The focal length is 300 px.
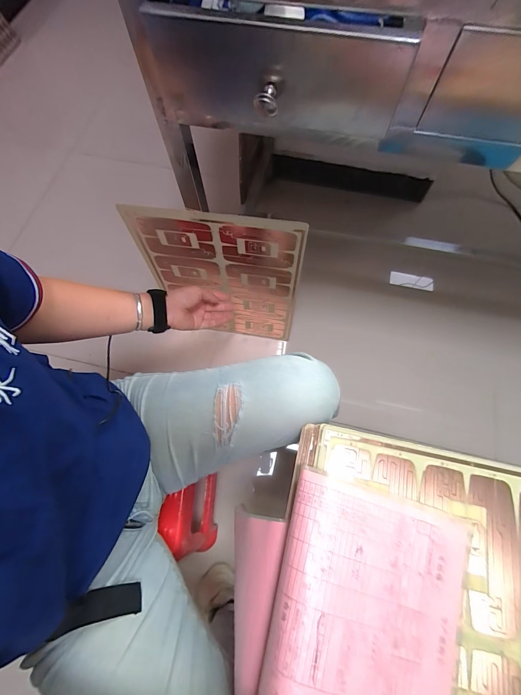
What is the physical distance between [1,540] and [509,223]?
147.3 cm

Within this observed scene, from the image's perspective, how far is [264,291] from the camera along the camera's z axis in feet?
2.297

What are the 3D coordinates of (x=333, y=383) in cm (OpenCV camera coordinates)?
(10.0, 4.9, 41.3)

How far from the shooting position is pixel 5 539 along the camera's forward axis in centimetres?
19.3

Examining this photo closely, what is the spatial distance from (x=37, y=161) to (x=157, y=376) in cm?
157.7

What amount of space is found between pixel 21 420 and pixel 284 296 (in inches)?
22.46

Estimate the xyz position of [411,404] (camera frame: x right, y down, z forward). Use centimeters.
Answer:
(47.8, 18.0, 95.1)

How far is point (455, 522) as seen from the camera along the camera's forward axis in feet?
1.031

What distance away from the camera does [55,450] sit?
0.234 metres

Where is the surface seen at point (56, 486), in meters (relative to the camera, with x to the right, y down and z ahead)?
(-0.160, 0.109, 0.237)

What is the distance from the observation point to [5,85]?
4.326ft

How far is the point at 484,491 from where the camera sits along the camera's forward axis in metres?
0.334

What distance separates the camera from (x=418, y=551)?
1.008ft

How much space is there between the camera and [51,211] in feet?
4.911

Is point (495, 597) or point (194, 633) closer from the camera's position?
point (495, 597)

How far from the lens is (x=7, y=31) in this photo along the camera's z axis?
1263 millimetres

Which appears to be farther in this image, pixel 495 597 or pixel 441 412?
pixel 441 412

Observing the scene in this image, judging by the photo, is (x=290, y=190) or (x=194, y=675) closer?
(x=194, y=675)

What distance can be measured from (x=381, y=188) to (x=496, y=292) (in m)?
0.496

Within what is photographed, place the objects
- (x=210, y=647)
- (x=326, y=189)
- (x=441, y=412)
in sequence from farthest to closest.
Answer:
(x=326, y=189) > (x=441, y=412) > (x=210, y=647)

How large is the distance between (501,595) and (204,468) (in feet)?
1.204

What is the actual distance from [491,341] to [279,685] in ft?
3.076

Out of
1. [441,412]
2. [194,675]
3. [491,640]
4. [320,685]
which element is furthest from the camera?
[441,412]
